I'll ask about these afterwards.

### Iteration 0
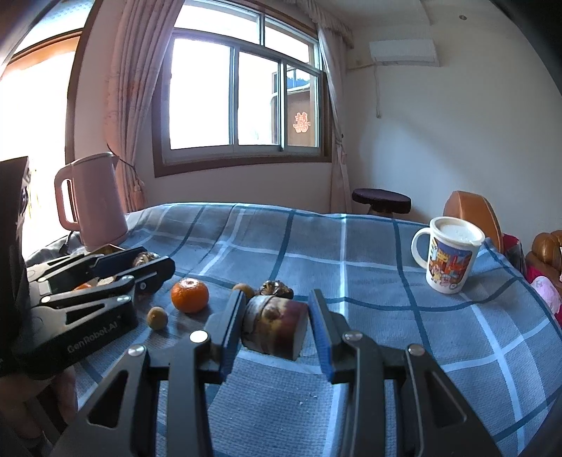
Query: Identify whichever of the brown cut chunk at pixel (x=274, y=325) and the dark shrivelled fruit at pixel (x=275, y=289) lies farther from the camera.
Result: The dark shrivelled fruit sits farther back.

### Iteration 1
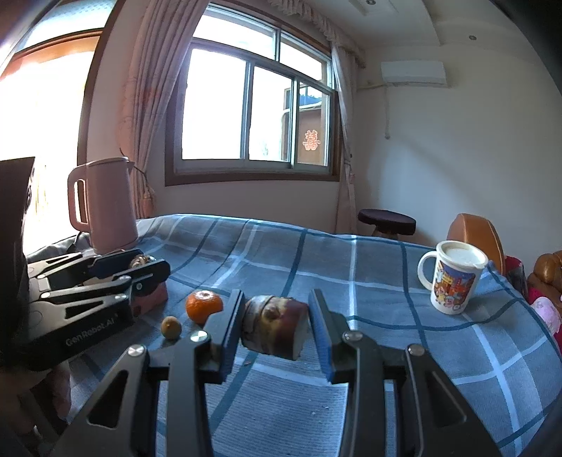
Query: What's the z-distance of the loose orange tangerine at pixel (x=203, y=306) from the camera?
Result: Around 23.5 centimetres.
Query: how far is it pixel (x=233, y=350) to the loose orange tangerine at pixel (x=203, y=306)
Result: ~16.7 centimetres
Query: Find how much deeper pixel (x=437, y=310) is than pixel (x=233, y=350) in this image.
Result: Looks like 17.6 centimetres.
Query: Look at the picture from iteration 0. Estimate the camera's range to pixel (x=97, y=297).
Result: The camera is 9.0 centimetres from pixel (x=97, y=297).
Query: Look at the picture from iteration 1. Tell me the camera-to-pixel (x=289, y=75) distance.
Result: Looks like 156.4 centimetres.
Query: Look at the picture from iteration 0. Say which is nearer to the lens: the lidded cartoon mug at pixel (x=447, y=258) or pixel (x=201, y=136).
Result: Going with the lidded cartoon mug at pixel (x=447, y=258).
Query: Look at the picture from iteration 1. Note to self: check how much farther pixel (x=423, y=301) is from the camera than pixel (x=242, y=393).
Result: Around 13.4 centimetres deeper.
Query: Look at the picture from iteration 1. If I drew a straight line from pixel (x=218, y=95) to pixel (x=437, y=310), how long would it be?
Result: About 167.4 centimetres apart.
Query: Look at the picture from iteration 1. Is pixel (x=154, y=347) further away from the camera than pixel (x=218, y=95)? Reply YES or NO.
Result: NO
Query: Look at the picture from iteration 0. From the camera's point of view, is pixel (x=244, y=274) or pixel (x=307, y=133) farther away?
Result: That's pixel (x=307, y=133).
